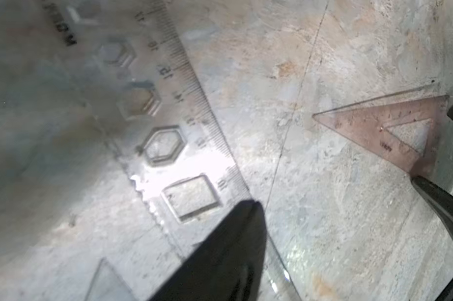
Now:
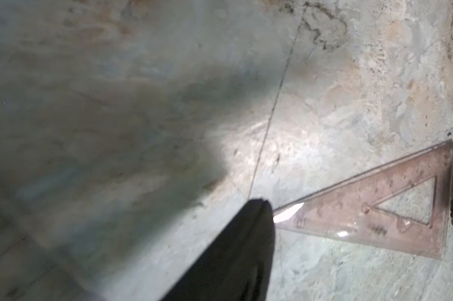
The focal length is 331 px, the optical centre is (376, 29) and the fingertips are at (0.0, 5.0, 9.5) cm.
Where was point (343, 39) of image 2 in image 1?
out of view
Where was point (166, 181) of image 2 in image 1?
[258, 54]
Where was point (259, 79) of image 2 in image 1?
out of view
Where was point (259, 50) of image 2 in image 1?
out of view
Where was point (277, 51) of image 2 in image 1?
out of view
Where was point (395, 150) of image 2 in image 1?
[395, 81]
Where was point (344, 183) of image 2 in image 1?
[367, 103]
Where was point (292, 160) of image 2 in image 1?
[329, 65]
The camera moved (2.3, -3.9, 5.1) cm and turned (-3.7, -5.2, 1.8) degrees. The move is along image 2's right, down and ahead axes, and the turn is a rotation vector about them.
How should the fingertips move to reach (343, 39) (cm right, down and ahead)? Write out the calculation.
In image 1: out of view, so can't triangulate
Depth ≈ 13.3 cm
Right of the camera = (x − centre x) × depth ÷ focal length = (343 − 376) × 13.3 ÷ 331 = -1.3 cm
Down from the camera = (y − centre y) × depth ÷ focal length = (39 − 29) × 13.3 ÷ 331 = 0.4 cm
Offset = (right, down, depth) − fingertips = (-1.3, 0.4, 13.3) − (0.0, 5.0, 9.5) = (-1.3, -4.6, 3.8) cm
Between the fingers? no
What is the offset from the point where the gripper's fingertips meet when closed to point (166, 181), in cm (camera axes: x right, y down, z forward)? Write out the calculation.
In image 1: (258, 54)
Lens distortion: small
With the camera's turn undone = (258, 54) rotated by (3.7, 5.2, -1.8) degrees = (292, 35)
Disparity in y = 35 − 181 = -146 px
Pixels from centre = 35 − 29 = 6 px
Depth = (focal length × move down − pixels from centre × move ahead) ÷ disparity = (331 × (-3.9) − 6 × 5.1) ÷ (-146) = (-1290.9 − 30.6) ÷ (-146) = -1321.5 ÷ (-146) = 9.1 cm
Right of the camera ≈ -5.7 cm
Down from the camera ≈ 3.9 cm
Offset = (right, down, depth) − fingertips = (-5.7, 3.9, 9.1) − (0.0, 5.0, 9.5) = (-5.7, -1.1, -0.4) cm
Between the fingers? no
